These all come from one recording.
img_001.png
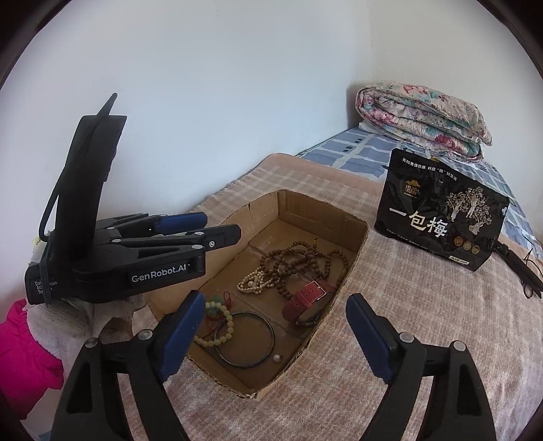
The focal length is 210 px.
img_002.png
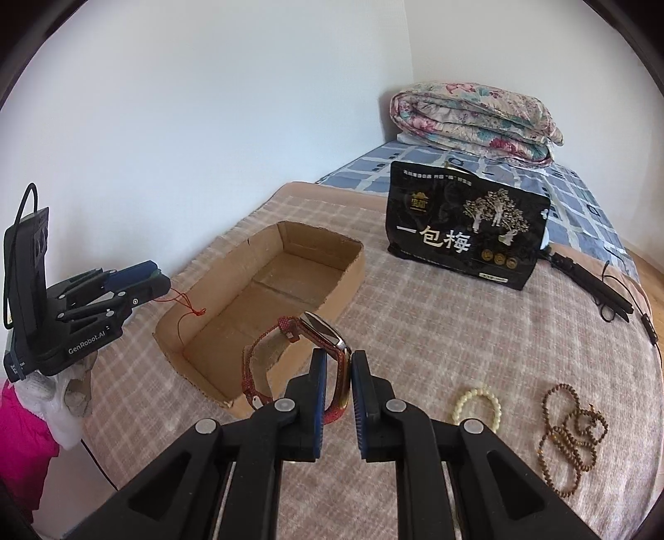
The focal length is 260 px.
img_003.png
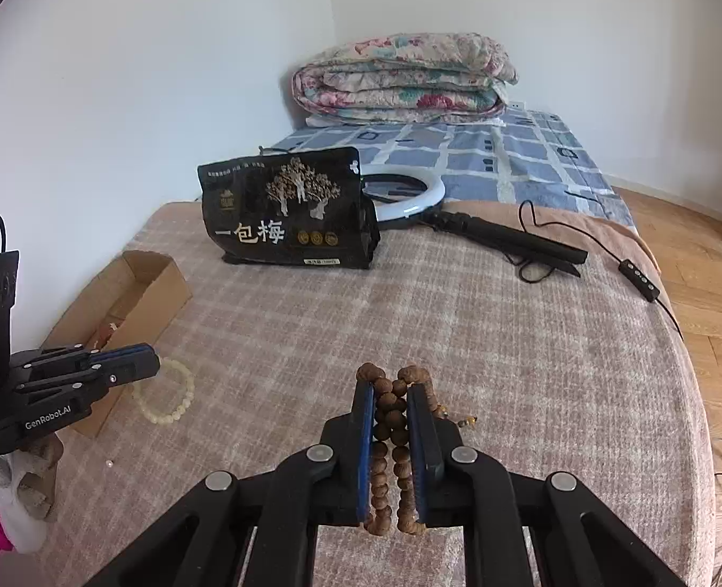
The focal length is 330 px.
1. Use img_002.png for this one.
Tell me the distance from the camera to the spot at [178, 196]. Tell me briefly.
401 millimetres.
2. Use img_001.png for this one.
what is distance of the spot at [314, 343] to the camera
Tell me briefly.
The spot at [314, 343] sits about 213 millimetres away.
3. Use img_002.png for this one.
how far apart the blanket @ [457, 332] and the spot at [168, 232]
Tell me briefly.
Roughly 514 millimetres.
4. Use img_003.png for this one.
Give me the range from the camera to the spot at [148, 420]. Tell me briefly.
Estimated at 274 millimetres.
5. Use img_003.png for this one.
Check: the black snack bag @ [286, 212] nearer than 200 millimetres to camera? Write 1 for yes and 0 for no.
0
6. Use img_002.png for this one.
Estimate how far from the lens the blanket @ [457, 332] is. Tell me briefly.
That's 285 millimetres.
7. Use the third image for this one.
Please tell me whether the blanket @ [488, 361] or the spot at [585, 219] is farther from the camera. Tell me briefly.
The spot at [585, 219] sits farther back.
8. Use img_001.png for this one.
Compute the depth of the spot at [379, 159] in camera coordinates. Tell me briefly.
I'd say 616 millimetres.
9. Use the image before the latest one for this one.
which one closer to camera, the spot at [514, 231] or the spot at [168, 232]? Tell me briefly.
The spot at [514, 231], by the look of it.
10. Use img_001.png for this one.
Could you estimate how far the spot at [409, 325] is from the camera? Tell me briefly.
Somewhere near 207 millimetres.
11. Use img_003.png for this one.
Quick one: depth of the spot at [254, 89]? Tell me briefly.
The spot at [254, 89] sits about 878 millimetres away.
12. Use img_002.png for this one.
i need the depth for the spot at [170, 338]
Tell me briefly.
Looks like 281 millimetres.
